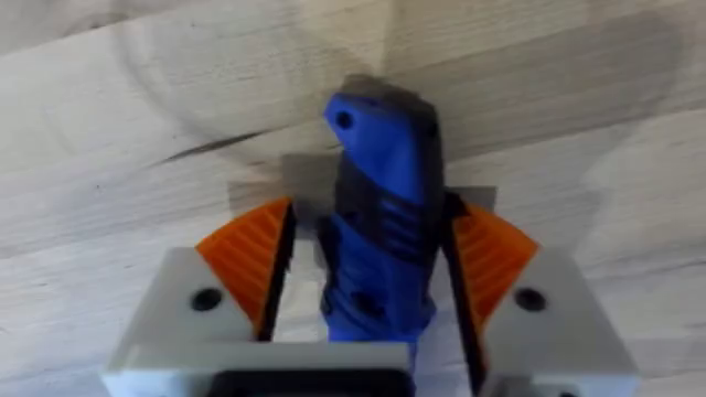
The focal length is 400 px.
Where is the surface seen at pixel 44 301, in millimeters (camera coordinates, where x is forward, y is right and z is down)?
(231, -179, 63)

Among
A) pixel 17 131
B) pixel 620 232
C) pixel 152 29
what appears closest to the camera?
pixel 152 29

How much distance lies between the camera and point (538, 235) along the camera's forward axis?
0.207m

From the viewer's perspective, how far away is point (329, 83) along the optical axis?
17.1 centimetres

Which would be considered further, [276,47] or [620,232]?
[620,232]

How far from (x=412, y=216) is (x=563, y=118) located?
80 millimetres

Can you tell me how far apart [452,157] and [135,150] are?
0.147 metres

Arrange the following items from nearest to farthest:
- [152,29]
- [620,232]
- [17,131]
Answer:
[152,29]
[17,131]
[620,232]

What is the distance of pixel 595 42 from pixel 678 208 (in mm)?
100

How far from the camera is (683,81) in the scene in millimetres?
170

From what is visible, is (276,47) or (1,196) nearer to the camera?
(276,47)

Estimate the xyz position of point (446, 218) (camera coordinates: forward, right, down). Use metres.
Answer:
(0.188, 0.041, 0.012)

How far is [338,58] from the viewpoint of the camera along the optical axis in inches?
6.56

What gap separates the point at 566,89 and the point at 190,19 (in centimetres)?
15.8

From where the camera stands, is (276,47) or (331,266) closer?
(276,47)

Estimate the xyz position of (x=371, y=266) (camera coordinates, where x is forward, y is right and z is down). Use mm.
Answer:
(170, 6, 31)

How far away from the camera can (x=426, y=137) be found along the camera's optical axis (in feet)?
0.553

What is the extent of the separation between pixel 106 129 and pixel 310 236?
4.16 inches

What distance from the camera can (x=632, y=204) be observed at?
0.651 feet

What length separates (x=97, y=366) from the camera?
0.257 m

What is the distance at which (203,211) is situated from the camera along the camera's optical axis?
0.661ft

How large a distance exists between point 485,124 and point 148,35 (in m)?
0.146

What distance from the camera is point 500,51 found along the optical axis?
16.5 cm
